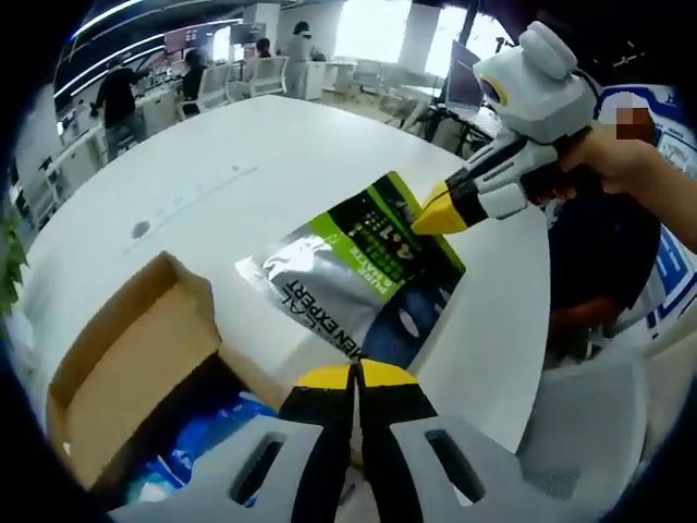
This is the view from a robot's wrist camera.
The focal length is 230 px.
**What is the distance between the camera and the round white table at (219, 162)? Answer in m.**
0.38m.

**is the spot at (349, 70) behind the spot at (443, 215) depth-wise
Return a boolean.**
True

**For this image, is the camera closer to the spot at (342, 84) or not, when compared with the spot at (362, 111)? Return a boolean.**
False

**Can you tell how far the spot at (323, 104) is from the camera? Answer in m.**
3.21m.

**I need to know which is nearer the camera, the spot at (295, 102) or the spot at (329, 94).**
The spot at (295, 102).

